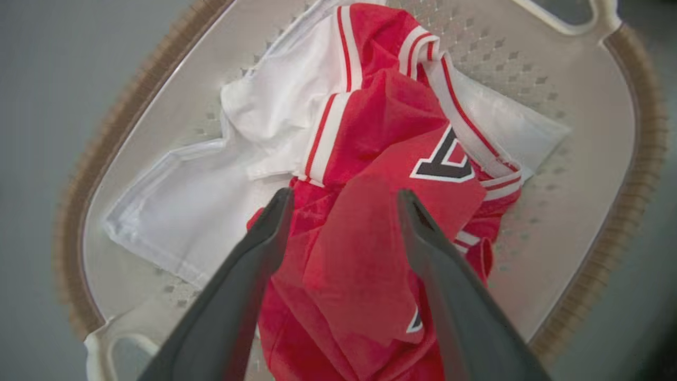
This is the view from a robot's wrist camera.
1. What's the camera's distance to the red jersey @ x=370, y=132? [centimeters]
16.5 centimeters
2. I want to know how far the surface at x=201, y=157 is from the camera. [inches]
6.9 inches
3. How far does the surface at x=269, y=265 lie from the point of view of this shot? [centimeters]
7.9 centimeters
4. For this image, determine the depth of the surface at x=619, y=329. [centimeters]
19.3 centimeters
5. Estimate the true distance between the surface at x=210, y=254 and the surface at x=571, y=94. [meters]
0.273 meters
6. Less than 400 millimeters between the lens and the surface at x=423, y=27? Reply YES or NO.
YES
